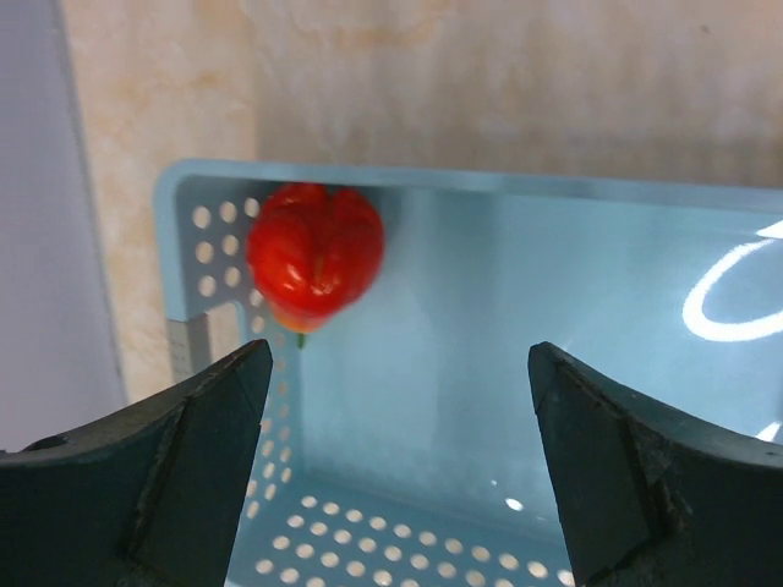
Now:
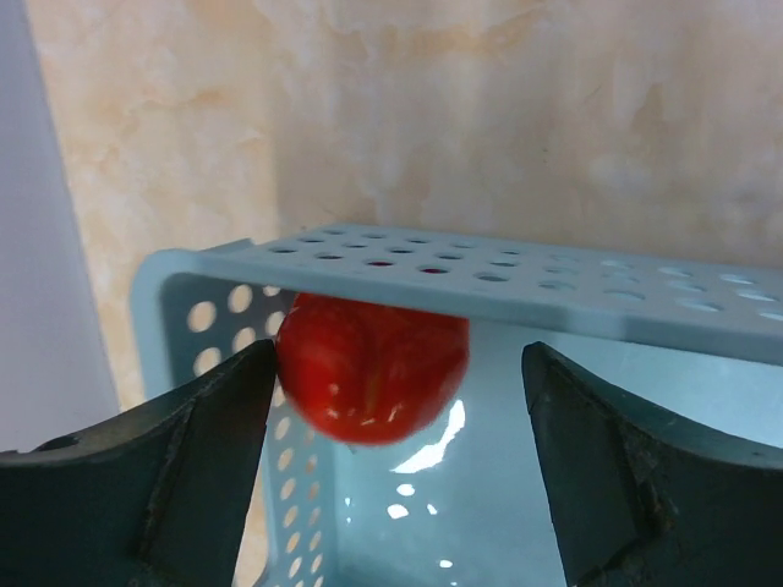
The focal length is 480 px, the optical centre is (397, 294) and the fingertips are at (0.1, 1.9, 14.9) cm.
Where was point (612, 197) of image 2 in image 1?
[493, 142]
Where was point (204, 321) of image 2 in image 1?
[203, 221]
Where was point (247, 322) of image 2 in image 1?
[232, 231]
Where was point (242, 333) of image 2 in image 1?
[229, 238]
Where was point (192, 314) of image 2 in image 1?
[196, 214]
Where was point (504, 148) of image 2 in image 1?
[419, 112]
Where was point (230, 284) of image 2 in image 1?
[223, 192]
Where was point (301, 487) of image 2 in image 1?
[273, 380]
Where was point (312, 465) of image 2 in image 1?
[282, 364]
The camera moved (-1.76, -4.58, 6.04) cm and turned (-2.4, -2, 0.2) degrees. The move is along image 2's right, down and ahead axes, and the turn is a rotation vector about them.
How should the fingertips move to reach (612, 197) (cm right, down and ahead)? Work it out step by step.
In image 1: (493, 142)
Lens distortion: small
Without the rotation = (493, 142) rotated by (2.4, 2, -0.2) degrees = (511, 118)
Disparity in x = 511 - 612 = -101 px
Pixels from centre = 511 - 397 = 114 px
Depth = (focal length * move right - pixels from centre * move ahead) / disparity = (480 * (-1.76) - 114 * 6.04) / (-101) = (-844.8 - 688.56) / (-101) = -1533.36 / (-101) = 15.2 cm
Right of the camera = (x - centre x) * depth / focal length = (612 - 397) * 15.2 / 480 = 6.8 cm
Down from the camera = (y - centre y) * depth / focal length = (197 - 294) * 15.2 / 480 = -3.1 cm
Offset = (right, down, depth) - fingertips = (6.8, -3.1, 15.2) - (0.1, 1.9, 14.9) = (6.7, -5.0, 0.3) cm
Between the fingers? no
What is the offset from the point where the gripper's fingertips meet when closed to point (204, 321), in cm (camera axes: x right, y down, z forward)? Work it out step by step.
In image 1: (203, 221)
Lens distortion: small
Without the rotation = (203, 221) rotated by (2.4, 2, -0.2) degrees = (221, 202)
Disparity in y = 202 - 321 = -119 px
Pixels from centre = 202 - 294 = -92 px
Depth = (focal length * move down - pixels from centre * move ahead) / disparity = (480 * (-4.58) - (-92) * 6.04) / (-119) = (-2198.4 - (-555.68)) / (-119) = -1642.72 / (-119) = 13.8 cm
Right of the camera = (x - centre x) * depth / focal length = (204 - 397) * 13.8 / 480 = -5.5 cm
Down from the camera = (y - centre y) * depth / focal length = (321 - 294) * 13.8 / 480 = 0.8 cm
Offset = (right, down, depth) - fingertips = (-5.5, 0.8, 13.8) - (0.1, 1.9, 14.9) = (-5.6, -1.1, -1.1) cm
Between the fingers? no
